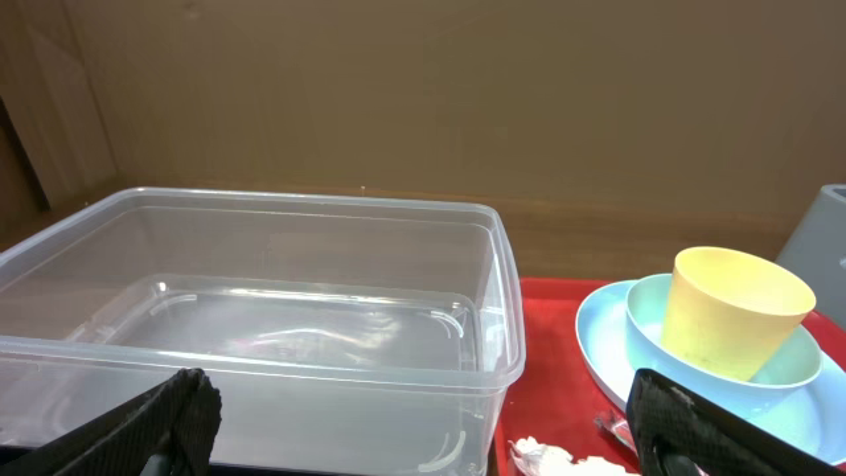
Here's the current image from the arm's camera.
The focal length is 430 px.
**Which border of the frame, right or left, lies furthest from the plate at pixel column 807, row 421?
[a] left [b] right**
a

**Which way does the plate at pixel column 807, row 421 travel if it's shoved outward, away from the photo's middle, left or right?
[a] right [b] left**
a

